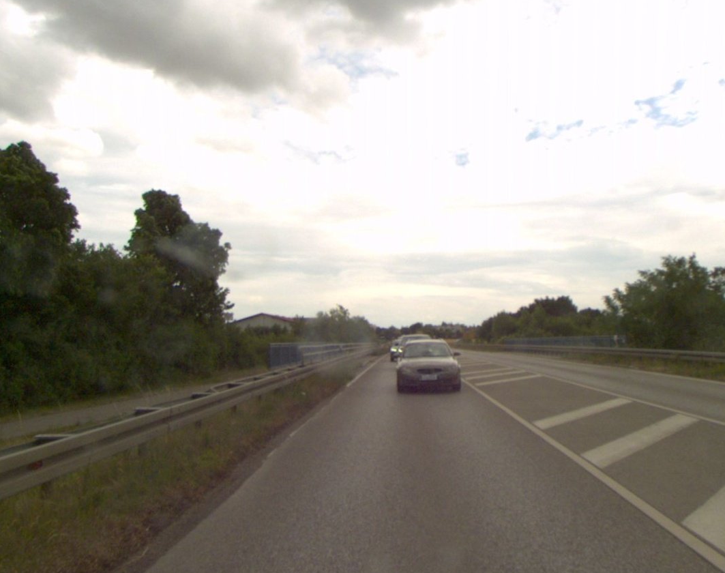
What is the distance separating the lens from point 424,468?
752 centimetres

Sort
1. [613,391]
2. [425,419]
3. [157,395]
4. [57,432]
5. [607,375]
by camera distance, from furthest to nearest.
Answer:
[607,375] → [157,395] → [613,391] → [57,432] → [425,419]

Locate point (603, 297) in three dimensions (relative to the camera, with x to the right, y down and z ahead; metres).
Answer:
(13.03, 0.63, 32.73)

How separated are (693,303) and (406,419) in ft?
68.2

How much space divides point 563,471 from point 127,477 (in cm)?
488

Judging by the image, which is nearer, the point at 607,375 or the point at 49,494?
the point at 49,494

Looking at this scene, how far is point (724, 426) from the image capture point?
9673mm

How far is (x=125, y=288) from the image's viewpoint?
2042 cm

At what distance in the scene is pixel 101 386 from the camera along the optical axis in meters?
18.4

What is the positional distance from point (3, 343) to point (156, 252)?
7.34m

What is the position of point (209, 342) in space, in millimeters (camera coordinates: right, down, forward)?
(-5932, 2302, 24833)

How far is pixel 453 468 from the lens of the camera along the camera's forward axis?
24.6ft

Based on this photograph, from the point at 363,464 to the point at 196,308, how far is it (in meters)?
18.9

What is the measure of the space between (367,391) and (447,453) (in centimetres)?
1027

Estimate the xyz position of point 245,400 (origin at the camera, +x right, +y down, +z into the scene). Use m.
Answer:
(-2.00, 2.01, 10.79)

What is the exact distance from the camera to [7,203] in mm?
16659

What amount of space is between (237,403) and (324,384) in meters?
7.81

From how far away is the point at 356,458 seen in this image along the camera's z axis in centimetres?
838

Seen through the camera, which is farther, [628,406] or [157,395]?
[157,395]

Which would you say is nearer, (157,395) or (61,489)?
(61,489)

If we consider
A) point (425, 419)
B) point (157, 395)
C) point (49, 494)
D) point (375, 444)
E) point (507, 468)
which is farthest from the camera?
point (157, 395)

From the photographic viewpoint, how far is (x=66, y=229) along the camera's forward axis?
17865mm

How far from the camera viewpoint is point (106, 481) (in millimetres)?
6356
